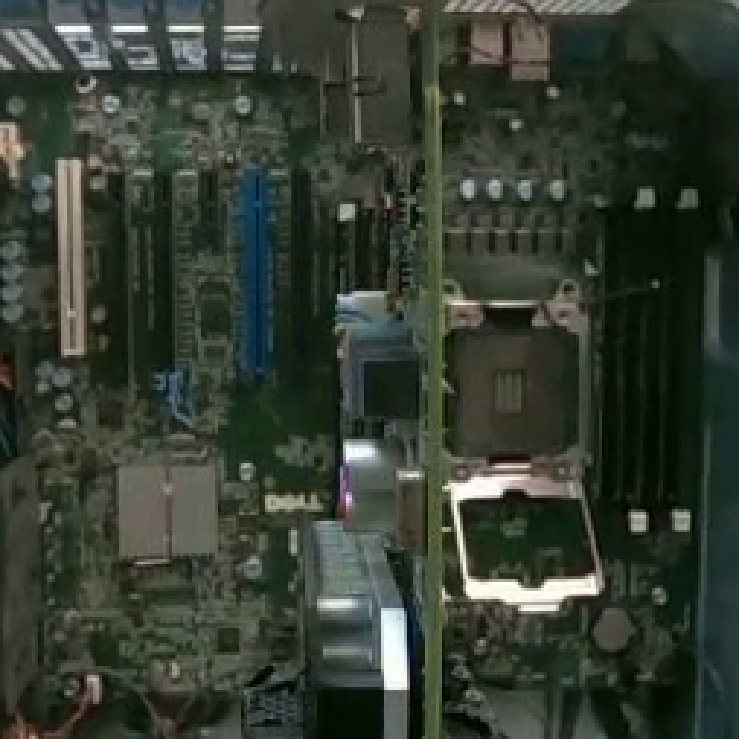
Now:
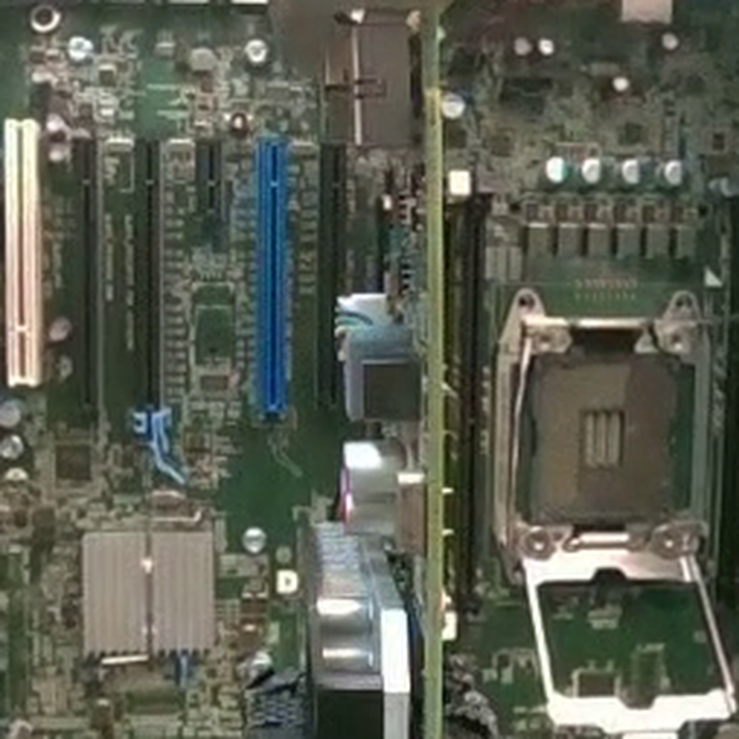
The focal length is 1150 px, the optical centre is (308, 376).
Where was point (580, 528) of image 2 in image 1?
[493, 459]
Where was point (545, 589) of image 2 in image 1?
[465, 504]
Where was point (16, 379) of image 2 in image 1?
[67, 351]
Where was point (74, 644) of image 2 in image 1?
[112, 552]
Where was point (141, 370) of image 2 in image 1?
[160, 344]
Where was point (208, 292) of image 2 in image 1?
[209, 285]
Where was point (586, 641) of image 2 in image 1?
[500, 546]
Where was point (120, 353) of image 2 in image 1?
[145, 331]
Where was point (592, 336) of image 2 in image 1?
[499, 313]
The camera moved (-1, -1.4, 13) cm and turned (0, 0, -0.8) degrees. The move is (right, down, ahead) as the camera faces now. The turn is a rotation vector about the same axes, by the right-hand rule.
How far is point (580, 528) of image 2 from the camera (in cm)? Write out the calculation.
In image 1: (493, 459)
Lens distortion: small
Corrected for the turn = (493, 459) rotated by (0, 0, 0.8) degrees = (492, 462)
Parallax in x = 492 − 580 = -88 px
Pixels from centre = 492 − 308 = 184 px
Depth = (focal length × move right − pixels from centre × move ahead) / parallax = (1150 × (-1) − 184 × 13) / (-88) = (-1150 − 2392) / (-88) = -3542 / (-88) = 40.2 cm
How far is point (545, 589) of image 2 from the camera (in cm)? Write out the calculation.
In image 1: (465, 504)
Lens distortion: small
Corrected for the turn = (465, 504) rotated by (0, 0, 0.8) degrees = (463, 506)
Parallax in y = 506 − 589 = -83 px
Pixels from centre = 506 − 376 = 130 px
Depth = (focal length × move down − pixels from centre × move ahead) / parallax = (1150 × (-1.4) − 130 × 13) / (-83) = (-1610 − 1690) / (-83) = -3300 / (-83) = 39.8 cm
